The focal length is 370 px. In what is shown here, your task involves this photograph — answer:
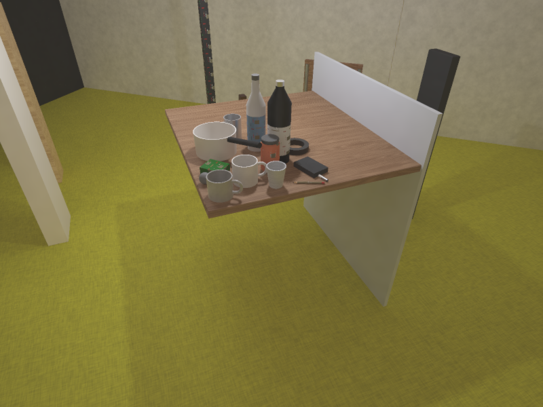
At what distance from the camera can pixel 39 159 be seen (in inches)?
81.23

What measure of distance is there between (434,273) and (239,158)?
4.712ft

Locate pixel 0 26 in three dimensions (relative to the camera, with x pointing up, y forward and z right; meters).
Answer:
(1.072, 2.209, -1.637)

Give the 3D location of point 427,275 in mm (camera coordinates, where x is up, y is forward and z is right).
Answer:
(-410, 2096, 896)

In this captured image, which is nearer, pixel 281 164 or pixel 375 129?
pixel 281 164

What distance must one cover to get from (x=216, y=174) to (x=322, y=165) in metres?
0.403

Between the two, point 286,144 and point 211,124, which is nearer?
point 286,144

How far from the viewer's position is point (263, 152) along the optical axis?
133.1cm

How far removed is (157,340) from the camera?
1.737m

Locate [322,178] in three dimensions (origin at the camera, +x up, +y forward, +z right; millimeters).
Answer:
(93, 1330, 186)

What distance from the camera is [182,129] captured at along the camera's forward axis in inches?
66.14

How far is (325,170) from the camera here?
1.365 meters

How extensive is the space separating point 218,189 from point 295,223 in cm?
134.2

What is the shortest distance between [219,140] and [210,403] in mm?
1072

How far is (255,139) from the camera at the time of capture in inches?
58.21

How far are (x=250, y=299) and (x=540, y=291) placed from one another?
158.6cm

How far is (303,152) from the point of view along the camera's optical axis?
4.886 ft

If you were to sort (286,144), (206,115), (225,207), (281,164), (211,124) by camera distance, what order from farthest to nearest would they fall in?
(206,115)
(211,124)
(286,144)
(281,164)
(225,207)

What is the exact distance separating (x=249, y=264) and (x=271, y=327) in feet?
1.480

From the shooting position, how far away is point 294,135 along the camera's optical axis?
5.387 ft

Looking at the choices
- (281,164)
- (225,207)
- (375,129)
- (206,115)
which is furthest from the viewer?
(206,115)

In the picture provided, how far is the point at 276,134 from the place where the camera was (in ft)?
4.422
